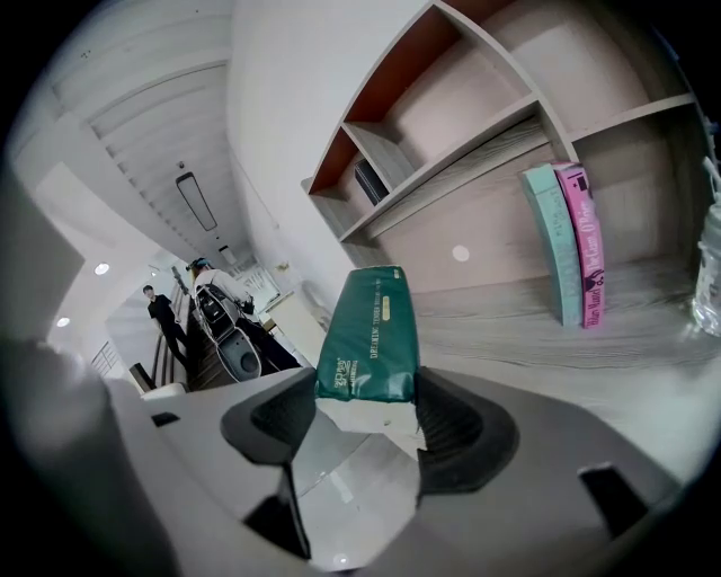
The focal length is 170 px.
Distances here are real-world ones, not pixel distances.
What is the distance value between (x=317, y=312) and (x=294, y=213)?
1202 millimetres

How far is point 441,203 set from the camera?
402 millimetres

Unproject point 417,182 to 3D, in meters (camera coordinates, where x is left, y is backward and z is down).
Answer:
(-0.112, -0.323, -0.225)

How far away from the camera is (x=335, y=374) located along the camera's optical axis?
0.279 feet

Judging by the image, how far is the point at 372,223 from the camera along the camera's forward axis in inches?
24.01

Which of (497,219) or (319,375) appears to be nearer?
(319,375)

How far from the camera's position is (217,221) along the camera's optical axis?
2411 mm

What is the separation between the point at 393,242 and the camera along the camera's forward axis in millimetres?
611

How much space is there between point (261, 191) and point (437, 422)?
176.1 centimetres

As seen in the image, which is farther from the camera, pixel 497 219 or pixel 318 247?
pixel 318 247

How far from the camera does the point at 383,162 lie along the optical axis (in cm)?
33.3

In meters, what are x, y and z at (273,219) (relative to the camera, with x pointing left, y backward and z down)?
(0.869, -1.443, -0.643)

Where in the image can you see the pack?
[366, 328]

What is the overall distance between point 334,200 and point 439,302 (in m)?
0.534

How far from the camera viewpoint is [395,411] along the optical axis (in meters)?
0.078

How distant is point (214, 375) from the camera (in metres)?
2.235

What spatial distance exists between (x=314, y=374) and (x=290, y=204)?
3.963ft

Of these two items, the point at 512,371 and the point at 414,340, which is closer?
the point at 414,340
